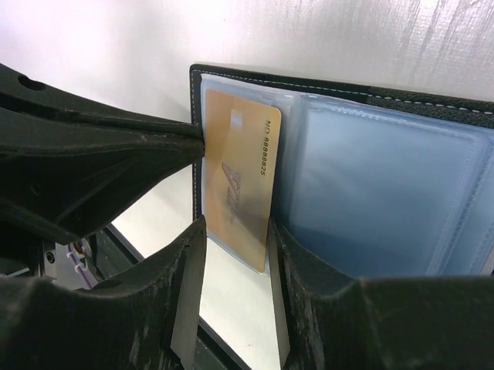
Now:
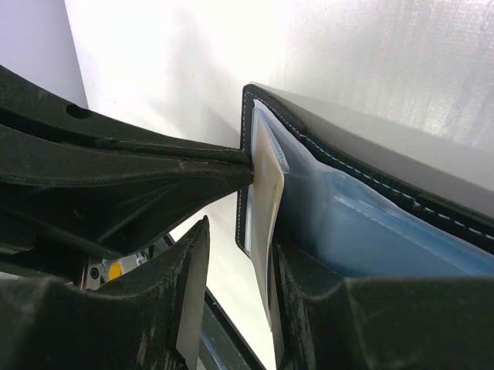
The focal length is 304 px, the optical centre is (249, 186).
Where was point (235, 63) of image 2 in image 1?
[193, 45]
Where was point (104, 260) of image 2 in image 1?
[57, 245]
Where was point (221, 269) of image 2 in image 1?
hidden
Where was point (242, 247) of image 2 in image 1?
hidden
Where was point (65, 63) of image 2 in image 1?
out of view
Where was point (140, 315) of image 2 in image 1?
on the gripper
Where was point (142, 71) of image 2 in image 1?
[85, 58]
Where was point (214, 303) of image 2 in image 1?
hidden
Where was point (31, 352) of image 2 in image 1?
on the gripper
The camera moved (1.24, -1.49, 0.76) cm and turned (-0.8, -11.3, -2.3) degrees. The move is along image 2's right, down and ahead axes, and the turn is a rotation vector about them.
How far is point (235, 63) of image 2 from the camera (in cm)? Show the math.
Match in image 1: (193, 45)
Lens distortion: small
Corrected for the turn = (193, 45) rotated by (0.8, 11.3, 2.3) degrees = (259, 41)
Parallax in x = 259 - 235 = 24 px
Pixels from centre = 259 - 249 = 10 px
Depth = (focal length × move right - pixels from centre × move ahead) / parallax = (304 × 1.24 - 10 × 0.76) / 24 = (376.96 - 7.6) / 24 = 369.36 / 24 = 15.4 cm
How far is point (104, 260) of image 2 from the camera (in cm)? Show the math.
Match in image 1: (57, 245)
Lens distortion: small
Corrected for the turn = (57, 245) rotated by (0.8, 11.3, 2.3) degrees = (131, 229)
Parallax in y = 229 - 260 = -31 px
Pixels from centre = 229 - 186 = 43 px
Depth = (focal length × move down - pixels from centre × move ahead) / parallax = (304 × (-1.49) - 43 × 0.76) / (-31) = (-452.96 - 32.68) / (-31) = -485.64 / (-31) = 15.7 cm
